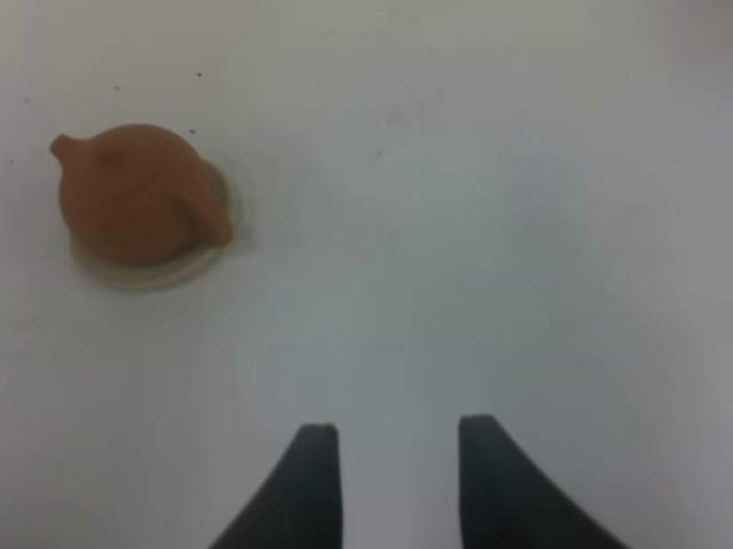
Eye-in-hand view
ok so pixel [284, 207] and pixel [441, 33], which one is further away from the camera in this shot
Pixel [441, 33].
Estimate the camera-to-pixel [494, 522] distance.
~9.0cm.
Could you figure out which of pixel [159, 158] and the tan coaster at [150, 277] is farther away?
The tan coaster at [150, 277].
